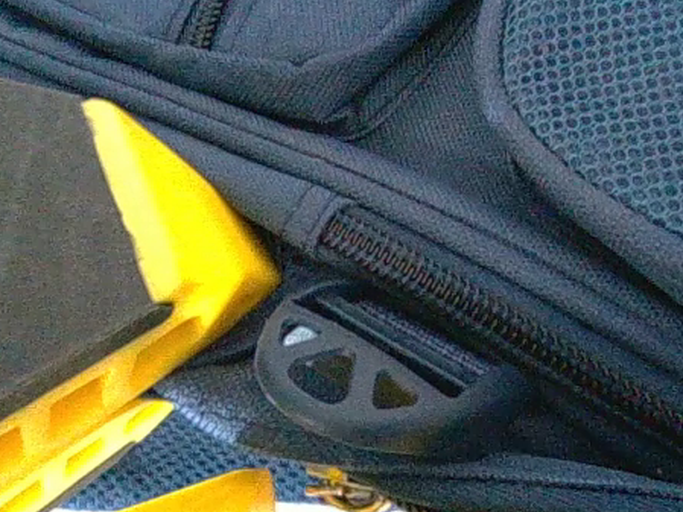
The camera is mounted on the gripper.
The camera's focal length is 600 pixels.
Along the camera's viewing axis, the black plastic buckle @ (382, 377) is 7.9 cm out.
In the depth comparison of pixel (270, 105) and pixel (320, 423), the closer one is pixel (320, 423).
Pixel (277, 145) lies at roughly 10.8 cm from the camera.
